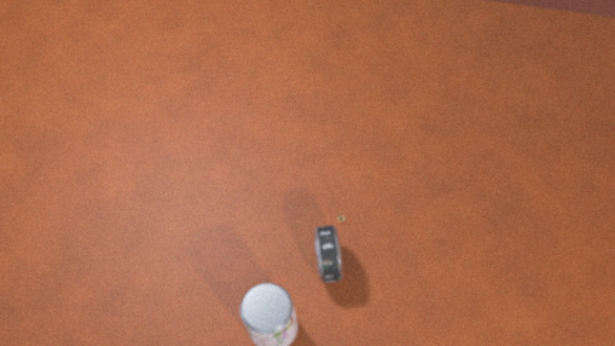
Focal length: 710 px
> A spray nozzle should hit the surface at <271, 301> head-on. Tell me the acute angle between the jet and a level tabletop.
90 deg
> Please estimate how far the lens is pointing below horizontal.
62 deg
